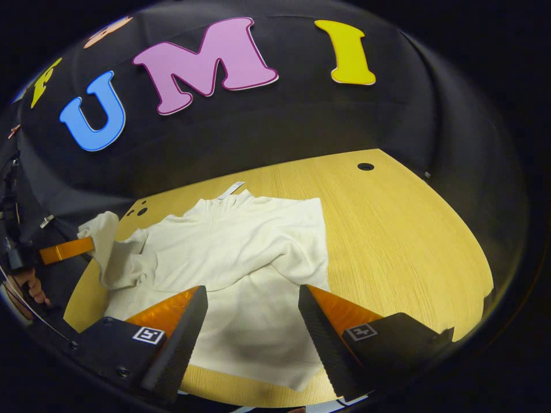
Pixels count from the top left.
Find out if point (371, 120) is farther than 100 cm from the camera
nope
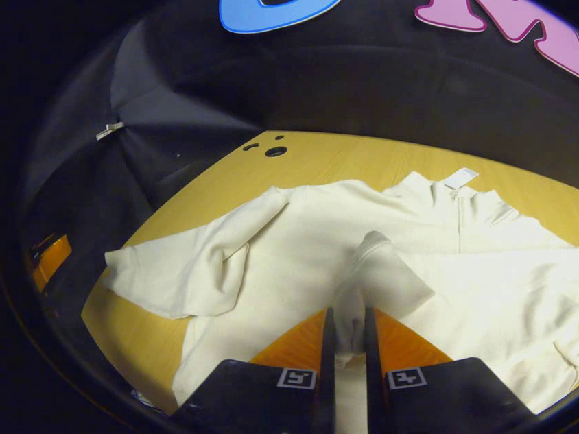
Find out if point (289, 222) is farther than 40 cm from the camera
nope
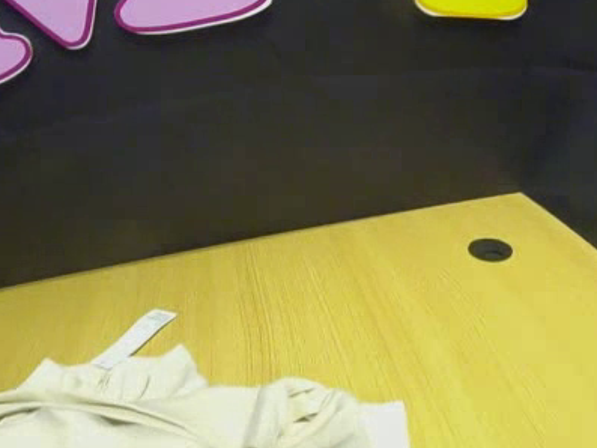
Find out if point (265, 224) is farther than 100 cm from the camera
nope
